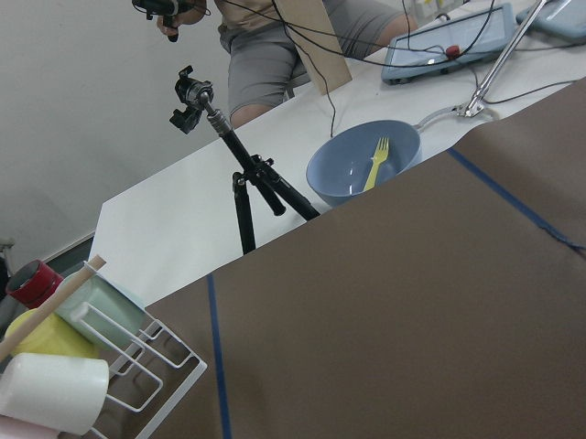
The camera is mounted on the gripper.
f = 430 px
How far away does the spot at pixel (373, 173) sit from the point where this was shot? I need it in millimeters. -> In this image, the depth of the spot at pixel (373, 173) is roughly 740 mm.
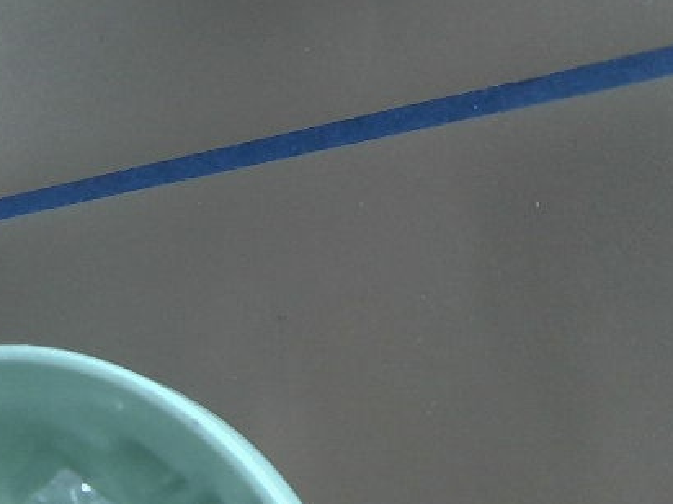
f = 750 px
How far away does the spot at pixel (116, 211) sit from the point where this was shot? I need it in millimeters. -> In this image, the depth of the spot at pixel (116, 211) is roughly 322 mm.
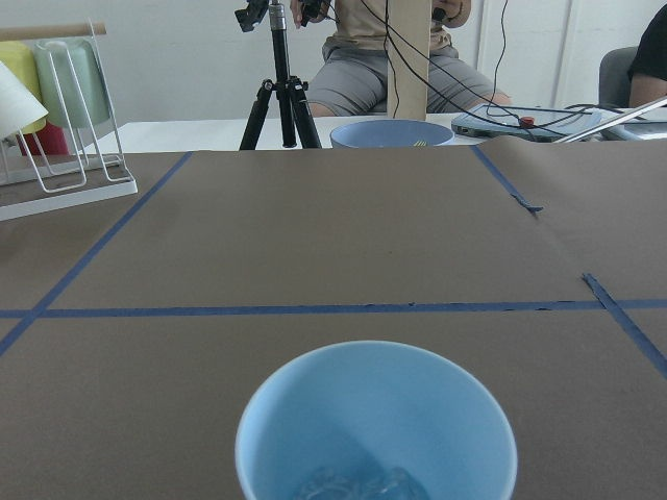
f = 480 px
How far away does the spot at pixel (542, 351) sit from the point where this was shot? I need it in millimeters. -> In this image, the depth of the spot at pixel (542, 351) is roughly 292 mm.
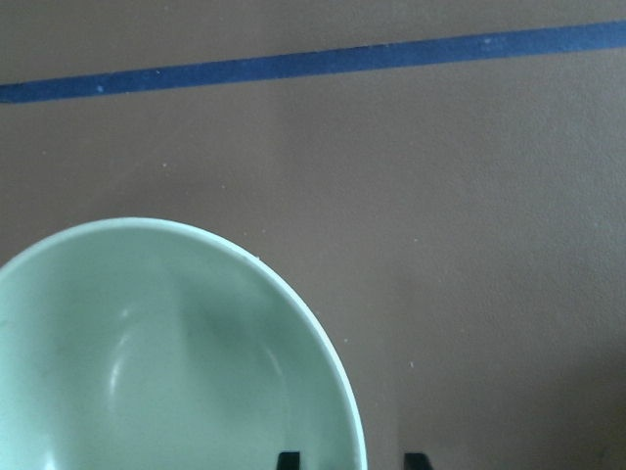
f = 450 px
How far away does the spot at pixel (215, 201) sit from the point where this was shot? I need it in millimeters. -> In this image, the depth of the spot at pixel (215, 201) is roughly 186 mm.
